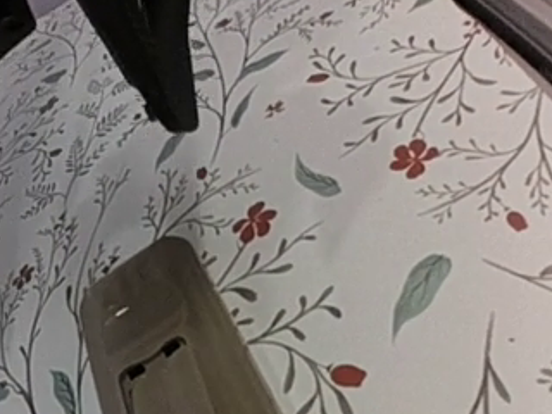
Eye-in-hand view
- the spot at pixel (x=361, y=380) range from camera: 15.7 cm
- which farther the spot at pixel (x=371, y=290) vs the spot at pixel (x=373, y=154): the spot at pixel (x=373, y=154)
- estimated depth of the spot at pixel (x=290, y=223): 21.2 cm
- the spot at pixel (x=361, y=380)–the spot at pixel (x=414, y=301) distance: 2.9 cm
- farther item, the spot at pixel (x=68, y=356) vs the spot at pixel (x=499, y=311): the spot at pixel (x=68, y=356)
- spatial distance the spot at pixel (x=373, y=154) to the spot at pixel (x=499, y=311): 8.4 cm
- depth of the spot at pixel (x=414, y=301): 16.7 cm
